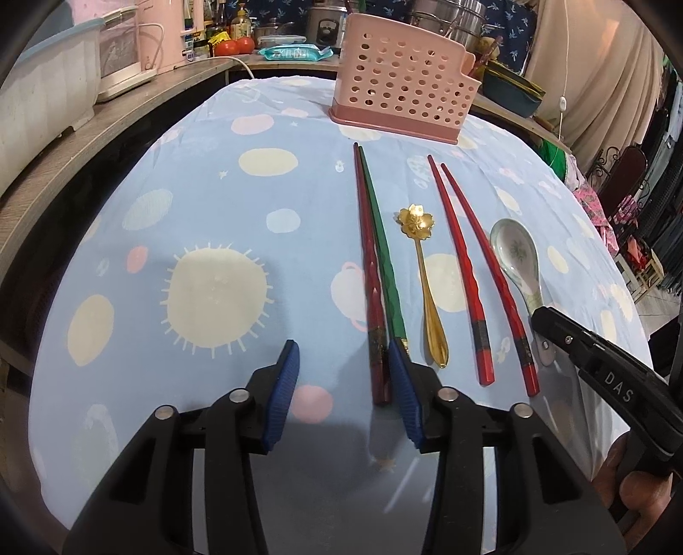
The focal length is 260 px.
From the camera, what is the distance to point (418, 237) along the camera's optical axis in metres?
0.182

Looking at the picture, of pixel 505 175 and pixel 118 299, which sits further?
pixel 505 175

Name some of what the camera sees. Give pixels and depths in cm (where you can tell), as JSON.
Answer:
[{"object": "wooden counter", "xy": [141, 107]}, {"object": "dark red chopstick", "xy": [370, 256], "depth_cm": 16.5}, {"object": "pink perforated utensil holder", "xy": [401, 80], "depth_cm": 24.0}, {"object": "gold flower spoon", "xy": [422, 264], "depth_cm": 16.9}, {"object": "white ceramic spoon", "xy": [515, 252], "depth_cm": 17.6}, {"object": "blue patterned tablecloth", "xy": [204, 222], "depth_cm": 16.1}]

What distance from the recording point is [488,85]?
61.7 centimetres

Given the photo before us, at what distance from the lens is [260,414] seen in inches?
2.72

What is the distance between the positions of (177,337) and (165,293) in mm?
30

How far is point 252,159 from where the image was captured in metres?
0.210

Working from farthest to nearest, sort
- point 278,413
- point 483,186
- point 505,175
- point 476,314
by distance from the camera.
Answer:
point 505,175, point 483,186, point 476,314, point 278,413

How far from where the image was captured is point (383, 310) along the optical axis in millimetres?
144

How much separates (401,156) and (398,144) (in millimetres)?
27

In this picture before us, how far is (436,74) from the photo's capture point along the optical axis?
0.233 meters

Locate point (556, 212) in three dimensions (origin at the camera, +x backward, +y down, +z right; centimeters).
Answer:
(-26.6, -8.9, 29.8)

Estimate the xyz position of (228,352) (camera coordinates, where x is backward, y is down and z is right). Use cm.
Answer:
(-11.7, 3.7, -5.6)

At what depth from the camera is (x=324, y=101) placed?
0.329 metres

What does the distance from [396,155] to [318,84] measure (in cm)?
29.6

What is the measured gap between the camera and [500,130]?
463 mm

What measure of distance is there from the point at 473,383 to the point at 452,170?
8.80 inches

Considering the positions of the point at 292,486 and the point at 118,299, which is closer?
the point at 292,486
